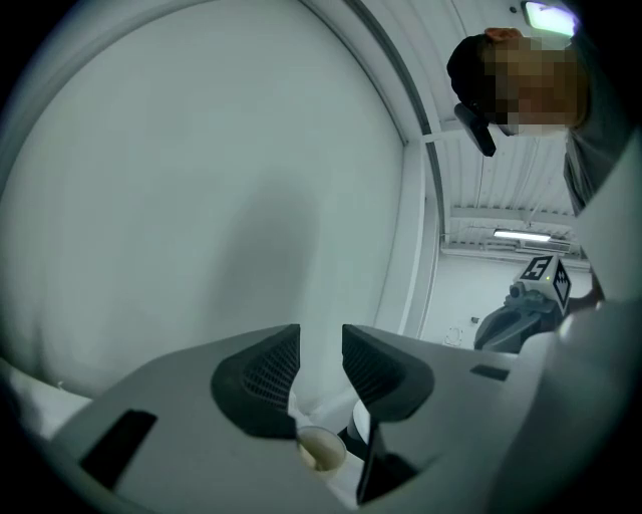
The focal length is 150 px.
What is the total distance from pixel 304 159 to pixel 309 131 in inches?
4.35

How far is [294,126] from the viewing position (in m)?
0.362

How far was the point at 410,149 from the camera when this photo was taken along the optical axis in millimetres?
1090

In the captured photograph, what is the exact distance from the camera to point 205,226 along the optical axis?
250mm

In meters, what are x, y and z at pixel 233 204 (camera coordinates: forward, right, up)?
(0.285, -0.185, 0.108)

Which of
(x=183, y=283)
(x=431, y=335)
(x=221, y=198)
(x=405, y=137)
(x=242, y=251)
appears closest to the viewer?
(x=183, y=283)

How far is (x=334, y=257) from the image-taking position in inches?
21.91

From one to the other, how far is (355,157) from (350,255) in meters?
0.441

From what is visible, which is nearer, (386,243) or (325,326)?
(325,326)

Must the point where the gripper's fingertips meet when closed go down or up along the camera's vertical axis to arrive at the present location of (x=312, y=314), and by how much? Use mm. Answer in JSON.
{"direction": "down", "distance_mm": 152}

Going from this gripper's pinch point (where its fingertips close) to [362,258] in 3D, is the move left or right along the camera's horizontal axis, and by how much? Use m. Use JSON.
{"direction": "right", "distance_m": 0.190}

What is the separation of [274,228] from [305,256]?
131 millimetres

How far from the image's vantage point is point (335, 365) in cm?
64.3

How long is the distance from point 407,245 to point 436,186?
156.8 centimetres

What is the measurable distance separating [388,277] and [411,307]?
3.289 feet

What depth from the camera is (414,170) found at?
1.027 meters

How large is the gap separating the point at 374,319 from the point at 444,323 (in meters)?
3.422

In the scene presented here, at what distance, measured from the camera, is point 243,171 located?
0.943 ft

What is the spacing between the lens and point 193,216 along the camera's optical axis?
9.05 inches

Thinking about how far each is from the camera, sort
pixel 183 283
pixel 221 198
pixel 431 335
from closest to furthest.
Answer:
1. pixel 183 283
2. pixel 221 198
3. pixel 431 335

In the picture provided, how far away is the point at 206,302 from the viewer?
0.260 metres

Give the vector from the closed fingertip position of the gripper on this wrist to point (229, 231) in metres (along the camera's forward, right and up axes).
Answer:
(0.177, -0.200, 0.103)

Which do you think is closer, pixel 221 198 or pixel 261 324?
pixel 221 198

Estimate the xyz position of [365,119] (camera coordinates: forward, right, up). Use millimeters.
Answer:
(644, 243, 738)

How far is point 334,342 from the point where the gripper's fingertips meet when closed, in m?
0.608

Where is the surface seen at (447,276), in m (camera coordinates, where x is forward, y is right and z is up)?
(3.120, 3.169, -0.534)

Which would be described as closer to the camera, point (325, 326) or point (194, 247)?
point (194, 247)
